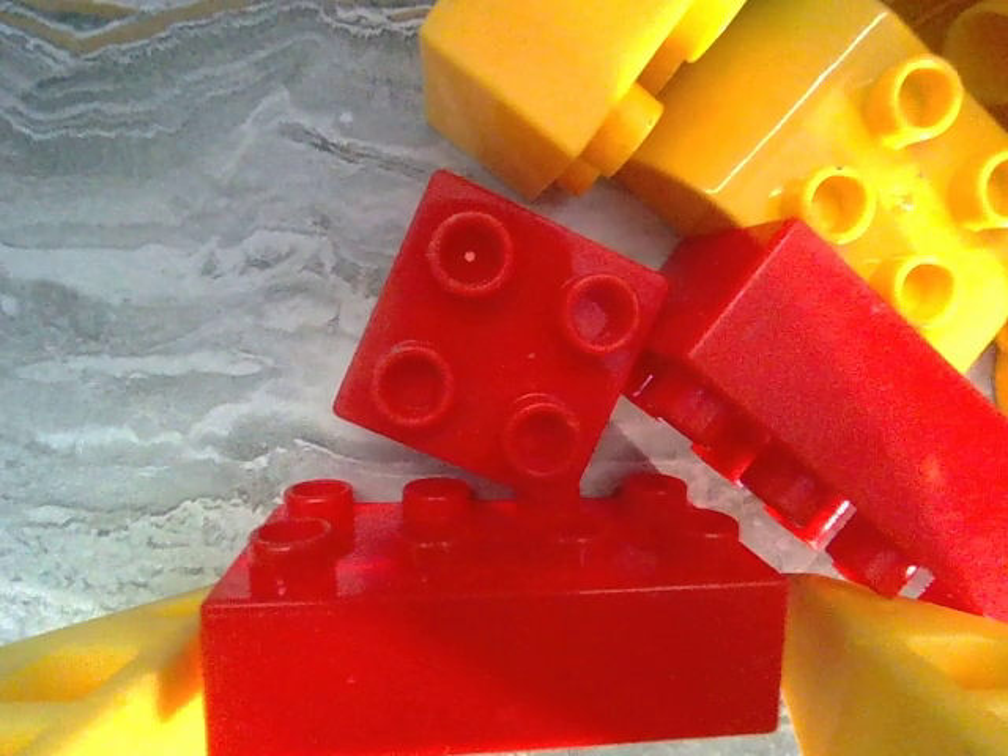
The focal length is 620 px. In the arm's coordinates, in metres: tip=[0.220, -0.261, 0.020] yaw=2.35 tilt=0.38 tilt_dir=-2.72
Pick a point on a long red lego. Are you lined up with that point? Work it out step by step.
Long red lego: at (489, 622)
Going straight down, the gripper lands at: (520, 611)
Error right in the picture ≈ -0.006 m
Error up in the picture ≈ 0.011 m
Picture right, in the arm's axes = (cos(yaw), sin(yaw)) = (cos(2.35), sin(2.35)) = (-0.703, 0.711)
Picture up, in the arm's axes = (-sin(yaw), cos(yaw)) = (-0.711, -0.703)
Move = error right × picture right + error up × picture up = -0.006 × (-0.703, 0.711) + 0.011 × (-0.711, -0.703) = (-0.004, -0.012) m
Target = tip + move = (0.220, -0.261) + (-0.004, -0.012) = (0.216, -0.273) m
Length of the move = √((-0.004)² + (-0.012)²) = 0.013 m
Lined up (within 0.02 m)? 0.013 < 0.02, so yes
